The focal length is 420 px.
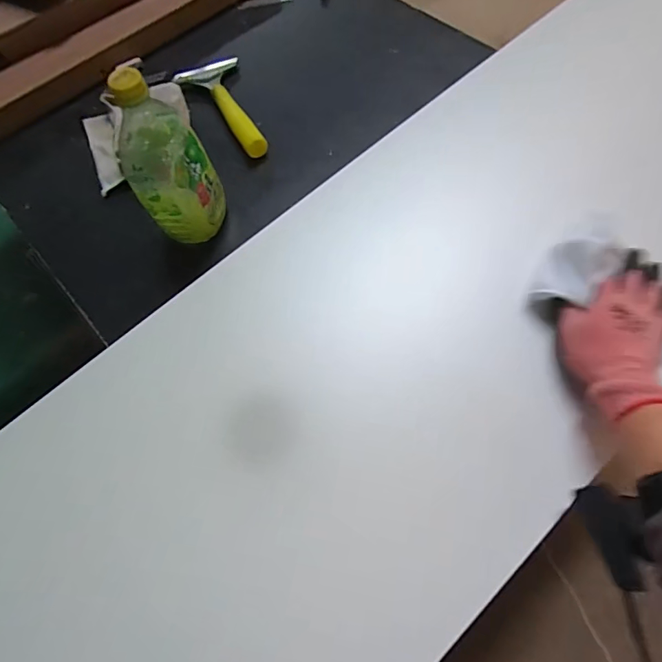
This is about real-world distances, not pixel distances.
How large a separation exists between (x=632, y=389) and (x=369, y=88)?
53.5 centimetres

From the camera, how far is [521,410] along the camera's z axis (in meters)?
0.633

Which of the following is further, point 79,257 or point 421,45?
point 421,45

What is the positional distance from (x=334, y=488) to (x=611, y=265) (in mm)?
464

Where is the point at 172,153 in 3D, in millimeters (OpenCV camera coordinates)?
(-156, -175, 418)

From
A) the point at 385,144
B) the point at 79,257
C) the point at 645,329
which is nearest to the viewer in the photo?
the point at 645,329

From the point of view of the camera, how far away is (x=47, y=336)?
1.401 metres

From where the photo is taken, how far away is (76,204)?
1.870ft

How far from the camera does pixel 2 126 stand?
24.83 inches

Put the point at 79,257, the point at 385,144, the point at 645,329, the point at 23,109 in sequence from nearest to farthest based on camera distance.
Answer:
the point at 645,329, the point at 79,257, the point at 385,144, the point at 23,109

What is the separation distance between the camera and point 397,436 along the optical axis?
2.162ft

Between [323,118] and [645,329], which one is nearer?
[645,329]

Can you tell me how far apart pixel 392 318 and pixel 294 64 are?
0.423 meters

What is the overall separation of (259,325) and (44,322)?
116.9 centimetres

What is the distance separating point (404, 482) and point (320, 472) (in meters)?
0.130

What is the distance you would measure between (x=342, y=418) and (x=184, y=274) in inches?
12.35

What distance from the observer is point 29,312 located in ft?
4.552

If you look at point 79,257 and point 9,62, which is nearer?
point 79,257

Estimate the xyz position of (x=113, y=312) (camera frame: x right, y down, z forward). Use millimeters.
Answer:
(-258, -22, 502)

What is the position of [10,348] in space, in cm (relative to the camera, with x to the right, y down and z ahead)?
(-102.2, 5.6, 135.2)

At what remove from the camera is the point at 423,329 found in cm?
67.2

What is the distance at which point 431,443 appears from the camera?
65.5 cm

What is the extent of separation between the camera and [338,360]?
647 mm
